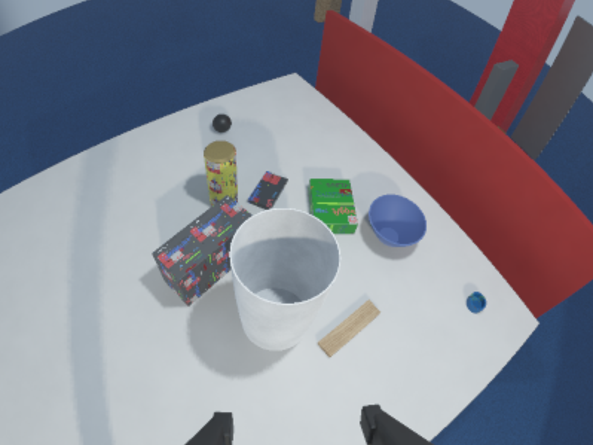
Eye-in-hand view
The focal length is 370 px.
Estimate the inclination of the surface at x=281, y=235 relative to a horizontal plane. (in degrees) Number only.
89
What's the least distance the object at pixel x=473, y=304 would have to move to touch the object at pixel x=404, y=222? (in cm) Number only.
14
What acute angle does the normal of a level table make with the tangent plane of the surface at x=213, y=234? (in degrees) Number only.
90
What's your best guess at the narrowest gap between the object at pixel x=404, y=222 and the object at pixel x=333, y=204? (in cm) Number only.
2
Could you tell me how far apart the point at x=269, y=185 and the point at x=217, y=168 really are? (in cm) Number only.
15
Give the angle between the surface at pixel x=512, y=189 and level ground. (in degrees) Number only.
90
